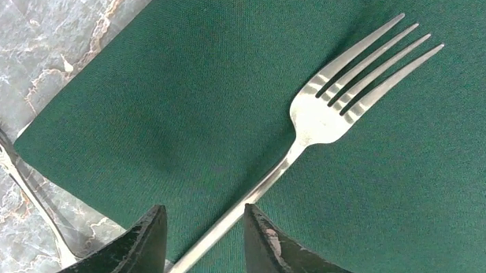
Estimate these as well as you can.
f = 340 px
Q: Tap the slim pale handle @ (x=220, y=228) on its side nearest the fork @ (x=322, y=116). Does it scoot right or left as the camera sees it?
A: Left.
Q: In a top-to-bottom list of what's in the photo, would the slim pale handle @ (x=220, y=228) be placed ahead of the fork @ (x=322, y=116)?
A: No.
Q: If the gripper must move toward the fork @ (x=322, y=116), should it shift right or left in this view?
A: Right.
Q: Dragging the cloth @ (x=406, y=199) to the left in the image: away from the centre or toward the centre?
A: Toward the centre.
